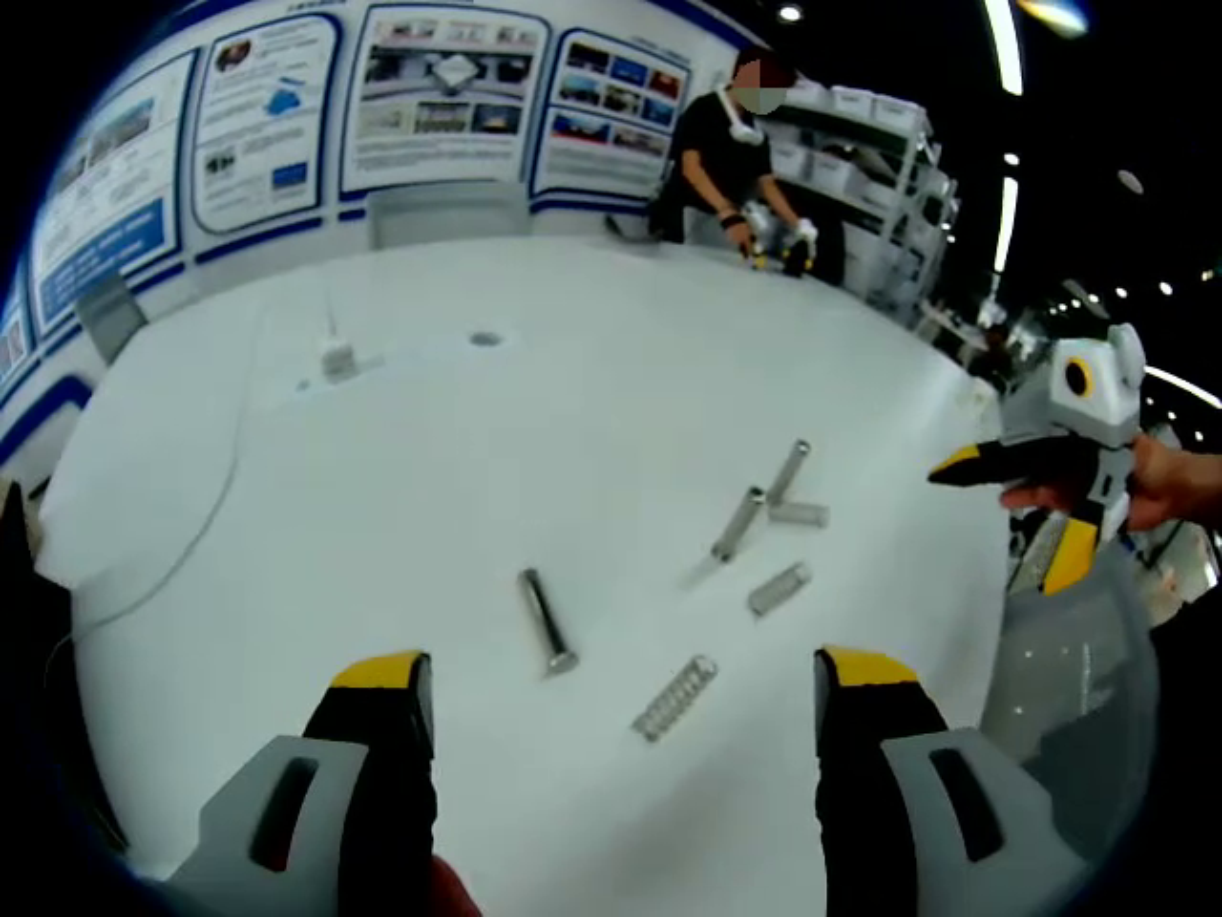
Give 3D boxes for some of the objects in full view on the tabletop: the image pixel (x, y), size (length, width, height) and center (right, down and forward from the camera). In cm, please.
1. metal bolt: [726, 545]; [1.4, 0.8, 5.6]; [7.6, 4.4, 23.6] cm

